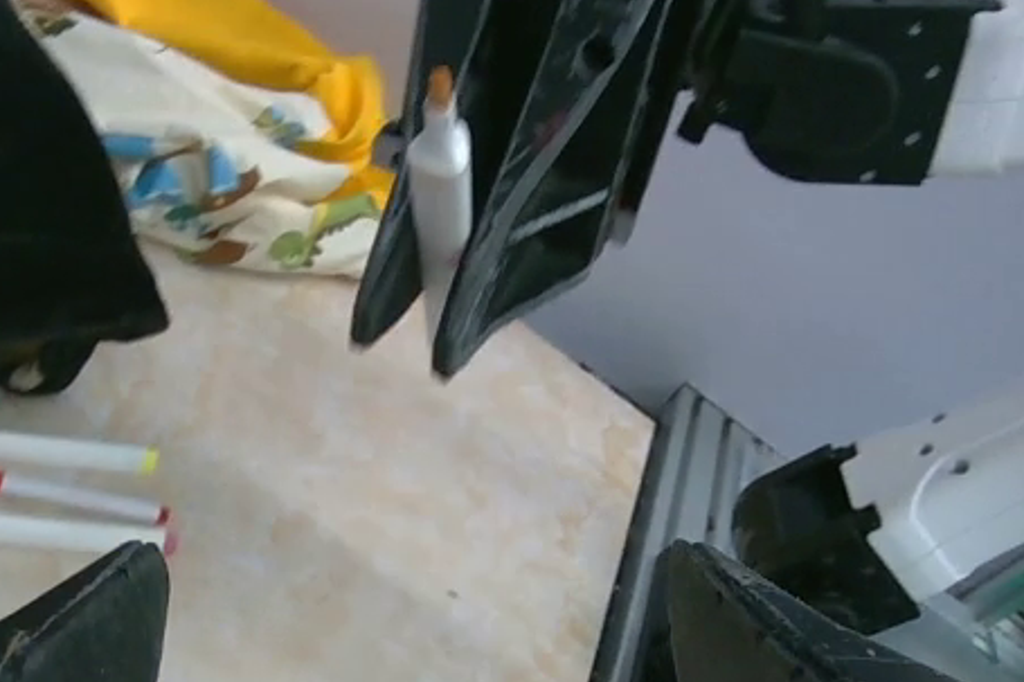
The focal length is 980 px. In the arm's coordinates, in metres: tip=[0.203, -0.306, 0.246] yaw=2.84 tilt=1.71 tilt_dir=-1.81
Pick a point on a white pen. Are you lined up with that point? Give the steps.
White pen: pixel (442, 145)
Spot straight below the gripper: below the image
Gap right in the image ≈ -0.009 m
Gap up in the image ≈ 0.085 m
Image right, in the arm's axes = (cos(yaw), sin(yaw)) = (cos(2.84), sin(2.84)) = (-0.955, 0.297)
Image up, in the arm's axes = (-sin(yaw), cos(yaw)) = (-0.297, -0.955)
Move = gap right × image right + gap up × image up = -0.009 × (-0.955, 0.297) + 0.085 × (-0.297, -0.955) = (-0.017, -0.084) m
New position = tip + move = (0.203, -0.306) + (-0.017, -0.084) = (0.186, -0.390) m
Length of the move = √((-0.017)² + (-0.084)²) = 0.086 m
Lined up (within 0.02 m)? 0.086 ≥ 0.02, so no
